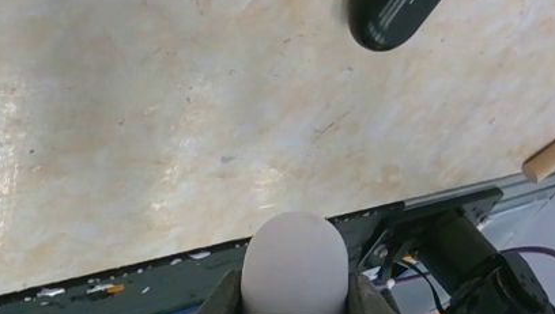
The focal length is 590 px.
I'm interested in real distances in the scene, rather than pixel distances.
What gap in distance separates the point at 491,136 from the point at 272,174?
0.800ft

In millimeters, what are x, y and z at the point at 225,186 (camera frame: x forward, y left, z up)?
(327, 29, -17)

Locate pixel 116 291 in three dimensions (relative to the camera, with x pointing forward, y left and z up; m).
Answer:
(0.340, 0.094, -0.079)

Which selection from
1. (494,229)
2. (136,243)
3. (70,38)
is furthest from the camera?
(494,229)

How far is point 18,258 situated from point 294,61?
0.521 feet

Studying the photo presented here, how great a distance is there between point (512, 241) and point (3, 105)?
78.0cm

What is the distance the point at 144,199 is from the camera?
0.969ft

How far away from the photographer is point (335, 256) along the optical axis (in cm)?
12.7

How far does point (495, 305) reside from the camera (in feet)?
1.581

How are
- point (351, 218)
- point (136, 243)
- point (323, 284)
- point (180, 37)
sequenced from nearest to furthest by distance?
1. point (323, 284)
2. point (180, 37)
3. point (136, 243)
4. point (351, 218)

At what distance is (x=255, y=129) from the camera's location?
0.304 m

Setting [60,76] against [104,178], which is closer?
[60,76]

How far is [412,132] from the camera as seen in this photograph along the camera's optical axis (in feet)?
1.354

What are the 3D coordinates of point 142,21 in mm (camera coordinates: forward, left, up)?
(219, 49, 49)

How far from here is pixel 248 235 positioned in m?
0.385

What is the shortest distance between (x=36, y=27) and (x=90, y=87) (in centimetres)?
3.5

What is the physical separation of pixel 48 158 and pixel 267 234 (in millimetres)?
145

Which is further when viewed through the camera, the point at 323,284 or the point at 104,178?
the point at 104,178

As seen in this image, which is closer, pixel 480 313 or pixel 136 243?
pixel 136 243

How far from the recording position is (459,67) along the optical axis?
381mm

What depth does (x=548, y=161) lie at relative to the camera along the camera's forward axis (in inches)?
24.03

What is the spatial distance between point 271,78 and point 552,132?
0.416m

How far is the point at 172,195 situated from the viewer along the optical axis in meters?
0.305
